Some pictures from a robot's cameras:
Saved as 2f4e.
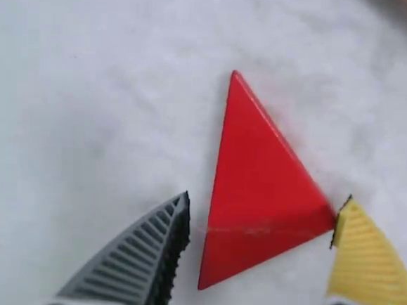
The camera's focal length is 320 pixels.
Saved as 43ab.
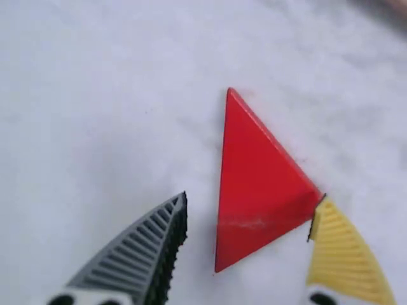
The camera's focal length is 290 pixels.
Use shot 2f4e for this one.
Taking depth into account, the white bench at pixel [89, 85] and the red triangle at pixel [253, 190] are 3.5 inches apart.
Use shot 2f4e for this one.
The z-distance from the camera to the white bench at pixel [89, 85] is 5.8 inches.
